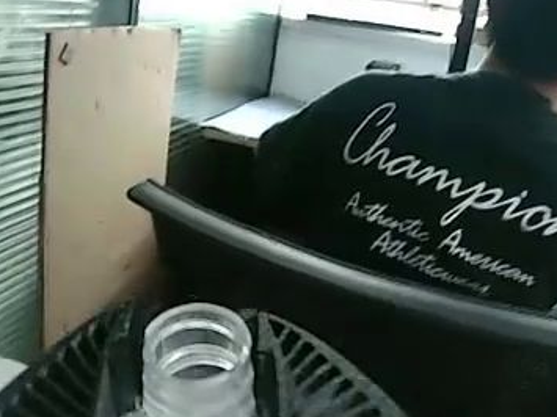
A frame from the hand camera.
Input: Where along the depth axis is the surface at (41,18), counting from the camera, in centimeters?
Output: 113.2
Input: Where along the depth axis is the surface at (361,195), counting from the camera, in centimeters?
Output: 93.2
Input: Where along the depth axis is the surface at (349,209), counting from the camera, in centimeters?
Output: 93.9
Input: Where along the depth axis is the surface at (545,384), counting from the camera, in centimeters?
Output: 57.9
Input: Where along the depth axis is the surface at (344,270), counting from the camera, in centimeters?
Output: 55.0
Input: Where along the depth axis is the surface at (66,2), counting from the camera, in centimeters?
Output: 118.6
